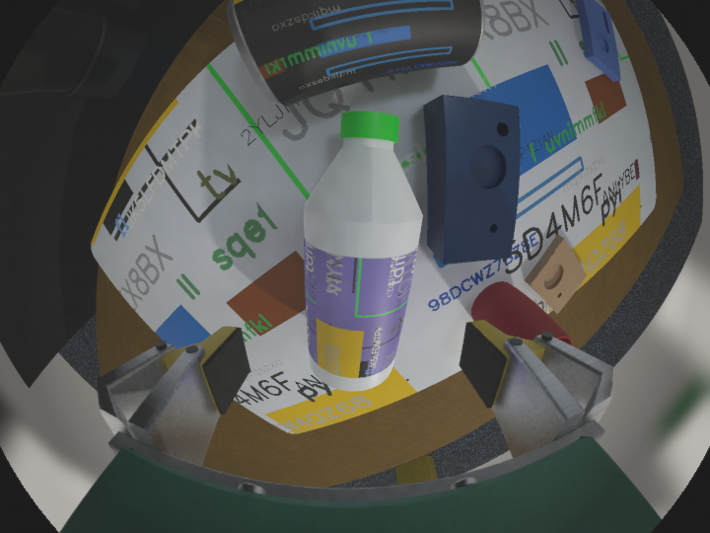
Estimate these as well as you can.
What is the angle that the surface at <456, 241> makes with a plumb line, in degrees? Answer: Approximately 90 degrees.
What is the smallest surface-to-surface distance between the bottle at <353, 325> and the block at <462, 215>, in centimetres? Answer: Approximately 1.5 centimetres.
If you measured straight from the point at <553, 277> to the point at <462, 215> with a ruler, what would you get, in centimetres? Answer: Approximately 15.4 centimetres.
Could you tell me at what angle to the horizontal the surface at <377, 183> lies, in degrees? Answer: Approximately 32 degrees.
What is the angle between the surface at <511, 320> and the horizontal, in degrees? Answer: Approximately 88 degrees.
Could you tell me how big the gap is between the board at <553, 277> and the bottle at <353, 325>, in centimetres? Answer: Approximately 13.0 centimetres.
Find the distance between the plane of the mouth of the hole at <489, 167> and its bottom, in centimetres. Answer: Approximately 0.5 centimetres.
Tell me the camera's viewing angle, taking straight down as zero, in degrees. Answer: Approximately 26 degrees.
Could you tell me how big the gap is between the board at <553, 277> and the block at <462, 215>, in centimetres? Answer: Approximately 6.7 centimetres.
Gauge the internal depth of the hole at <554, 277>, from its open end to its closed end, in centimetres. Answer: Approximately 0.5 centimetres.
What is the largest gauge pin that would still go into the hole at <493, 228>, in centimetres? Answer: Approximately 0.6 centimetres.
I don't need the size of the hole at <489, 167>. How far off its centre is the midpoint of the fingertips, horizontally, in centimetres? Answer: Approximately 10.6 centimetres.
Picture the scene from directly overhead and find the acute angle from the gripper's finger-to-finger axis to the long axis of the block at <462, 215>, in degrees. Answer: Approximately 86 degrees.
